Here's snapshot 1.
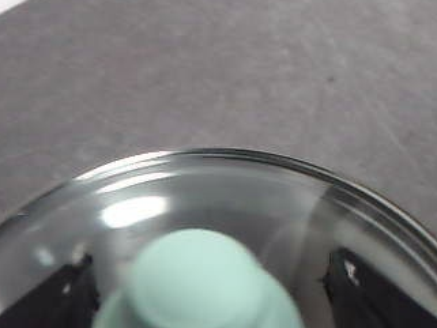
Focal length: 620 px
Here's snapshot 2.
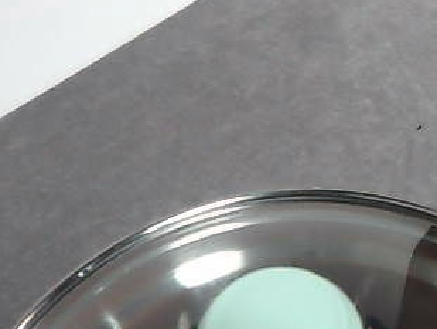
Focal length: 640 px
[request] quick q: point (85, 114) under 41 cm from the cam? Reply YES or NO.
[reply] NO
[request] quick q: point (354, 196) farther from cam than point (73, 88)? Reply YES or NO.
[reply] NO
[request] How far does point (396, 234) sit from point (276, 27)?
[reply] about 42.8 cm
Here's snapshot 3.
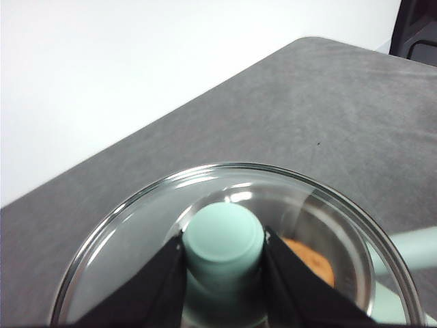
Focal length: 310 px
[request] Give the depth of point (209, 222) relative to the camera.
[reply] about 11.2 cm
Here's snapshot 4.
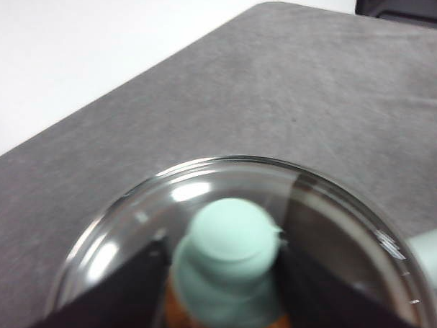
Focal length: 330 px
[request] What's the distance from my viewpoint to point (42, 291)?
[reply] about 29.9 cm
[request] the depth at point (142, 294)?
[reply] about 9.4 cm
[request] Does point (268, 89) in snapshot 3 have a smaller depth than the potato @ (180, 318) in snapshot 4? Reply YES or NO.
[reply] NO
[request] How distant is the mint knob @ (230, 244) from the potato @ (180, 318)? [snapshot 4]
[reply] about 4.2 cm
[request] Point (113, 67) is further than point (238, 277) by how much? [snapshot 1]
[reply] about 35.2 cm
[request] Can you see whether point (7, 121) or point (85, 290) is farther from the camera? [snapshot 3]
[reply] point (7, 121)
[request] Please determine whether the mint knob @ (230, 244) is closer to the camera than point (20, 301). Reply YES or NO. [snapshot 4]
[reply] YES
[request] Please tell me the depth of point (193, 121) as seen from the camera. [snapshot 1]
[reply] about 43.9 cm
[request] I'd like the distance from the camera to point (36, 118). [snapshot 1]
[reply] about 44.5 cm
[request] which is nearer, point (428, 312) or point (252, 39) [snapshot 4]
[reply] point (428, 312)
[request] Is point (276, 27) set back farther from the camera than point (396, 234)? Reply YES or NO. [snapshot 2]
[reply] YES
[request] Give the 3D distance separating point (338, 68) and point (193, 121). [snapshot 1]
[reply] about 12.5 cm
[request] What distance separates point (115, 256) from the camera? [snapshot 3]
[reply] about 16.0 cm
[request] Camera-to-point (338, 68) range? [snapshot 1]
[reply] about 47.7 cm
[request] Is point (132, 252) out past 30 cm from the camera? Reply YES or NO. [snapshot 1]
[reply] NO
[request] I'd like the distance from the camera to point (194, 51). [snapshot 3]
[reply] about 61.2 cm
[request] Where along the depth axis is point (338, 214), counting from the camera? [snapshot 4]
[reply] about 16.6 cm
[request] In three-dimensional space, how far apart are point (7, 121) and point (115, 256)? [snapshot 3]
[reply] about 39.1 cm
